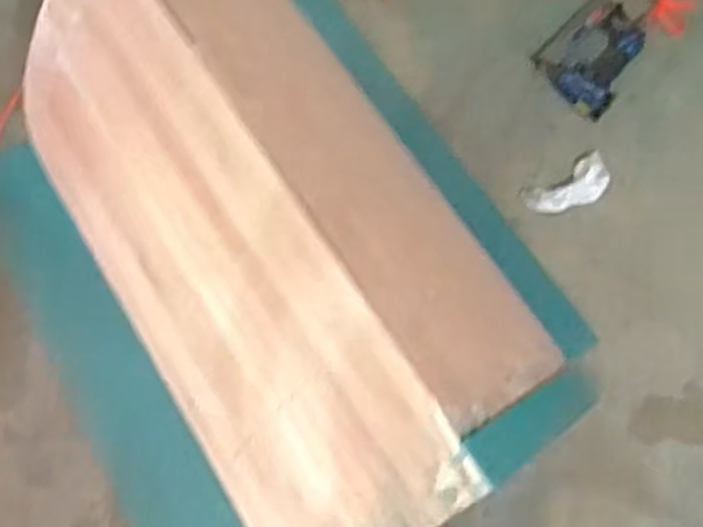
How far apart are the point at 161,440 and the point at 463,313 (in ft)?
2.127

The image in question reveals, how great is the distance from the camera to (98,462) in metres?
1.404

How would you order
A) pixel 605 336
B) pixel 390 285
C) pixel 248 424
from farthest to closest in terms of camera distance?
pixel 605 336 → pixel 248 424 → pixel 390 285

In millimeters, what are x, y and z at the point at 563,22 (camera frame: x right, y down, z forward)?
(415, -472, 1618)

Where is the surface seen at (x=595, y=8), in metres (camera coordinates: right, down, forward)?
(0.474, -0.498, 1.610)

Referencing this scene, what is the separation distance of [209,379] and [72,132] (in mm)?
397

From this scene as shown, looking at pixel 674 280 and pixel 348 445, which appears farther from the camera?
pixel 674 280

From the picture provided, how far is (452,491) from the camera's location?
33.64 inches

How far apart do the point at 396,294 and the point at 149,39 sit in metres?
0.429

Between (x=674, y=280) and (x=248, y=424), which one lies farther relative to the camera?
(x=674, y=280)

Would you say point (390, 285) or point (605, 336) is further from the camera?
point (605, 336)

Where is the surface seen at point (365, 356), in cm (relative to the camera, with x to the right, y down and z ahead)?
(1.3, 9.6, 89.6)

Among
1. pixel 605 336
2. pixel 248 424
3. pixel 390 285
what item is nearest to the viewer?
pixel 390 285

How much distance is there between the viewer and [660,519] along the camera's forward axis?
137.2 cm

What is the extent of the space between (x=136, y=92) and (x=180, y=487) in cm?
67.8

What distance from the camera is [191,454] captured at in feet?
4.560

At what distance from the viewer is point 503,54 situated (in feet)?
5.384

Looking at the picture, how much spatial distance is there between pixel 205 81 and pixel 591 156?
2.732ft

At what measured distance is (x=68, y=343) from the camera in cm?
145.7

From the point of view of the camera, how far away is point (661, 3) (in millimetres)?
1641

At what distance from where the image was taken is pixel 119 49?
1020 mm

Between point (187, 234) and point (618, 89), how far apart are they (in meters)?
0.957

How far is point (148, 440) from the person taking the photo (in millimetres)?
1401
